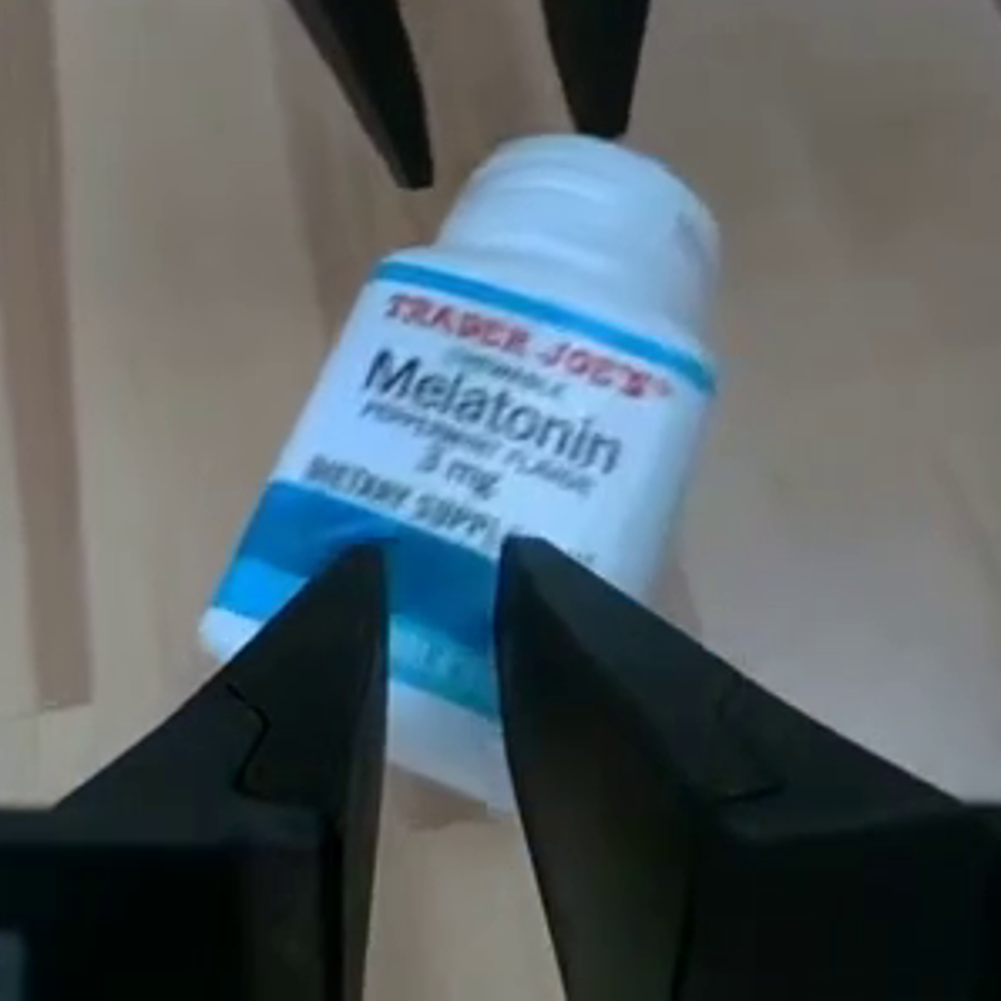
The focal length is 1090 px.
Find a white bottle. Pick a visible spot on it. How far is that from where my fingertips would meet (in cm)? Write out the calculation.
Where the fingertips would meet: at (455, 590), depth ≈ 10.9 cm
White bottle: at (515, 381), depth ≈ 13.3 cm
Forward = object depth − fingertip depth = 13.3 − 10.9 = 2.4 cm
Right of the fingertips ≈ 1.0 cm
Down from the fingertips ≈ -2.1 cm
Distance = √(forward² + right² + down²) = √(2.4² + 1.0² + (-2.1)²) = 3.3 cm
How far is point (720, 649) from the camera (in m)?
0.156
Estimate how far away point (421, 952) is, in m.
0.143
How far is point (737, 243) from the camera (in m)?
0.185
